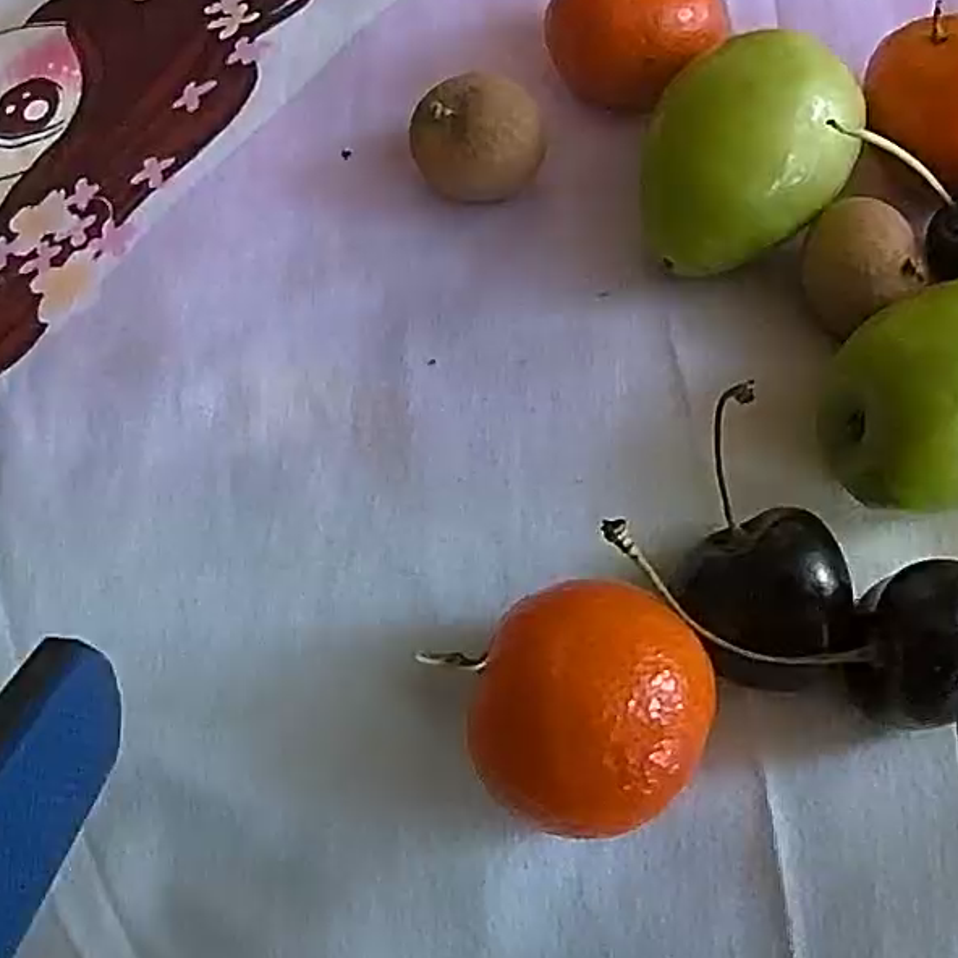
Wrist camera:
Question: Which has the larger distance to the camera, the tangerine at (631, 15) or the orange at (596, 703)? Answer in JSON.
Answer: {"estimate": "tangerine"}

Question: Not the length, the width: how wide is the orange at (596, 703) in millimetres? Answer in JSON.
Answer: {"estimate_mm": 32}

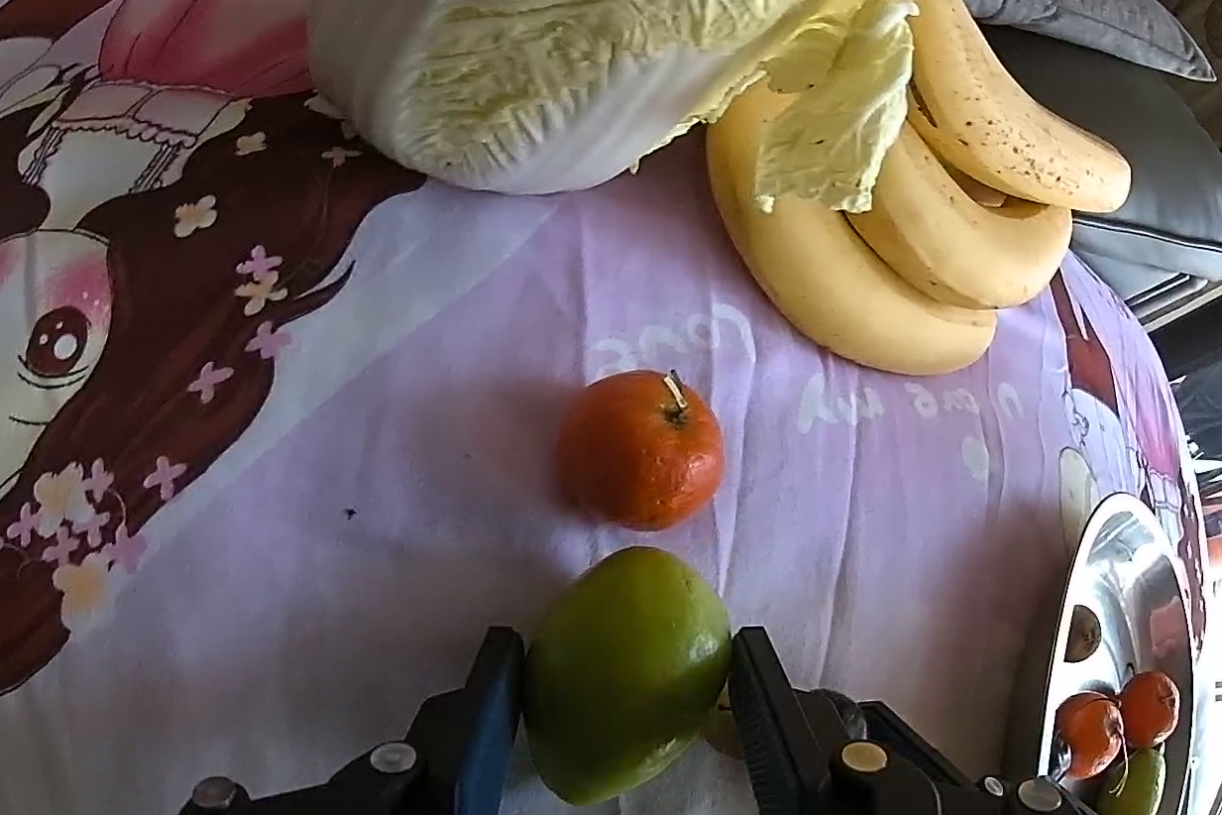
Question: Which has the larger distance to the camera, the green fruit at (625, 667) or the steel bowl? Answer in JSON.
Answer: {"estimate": "steel bowl"}

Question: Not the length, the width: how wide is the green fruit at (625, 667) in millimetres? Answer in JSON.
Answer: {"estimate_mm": 49}

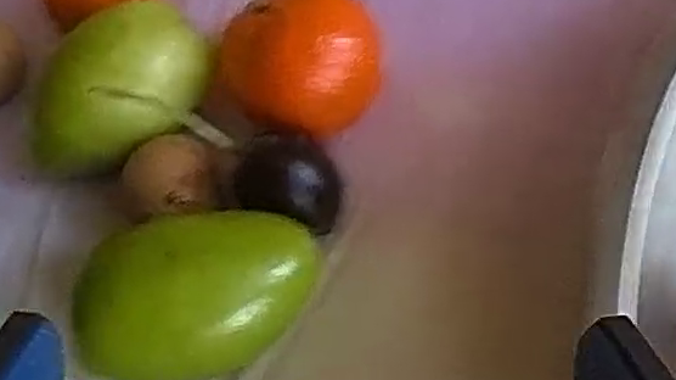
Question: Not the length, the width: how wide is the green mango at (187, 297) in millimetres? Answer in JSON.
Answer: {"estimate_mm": 35}

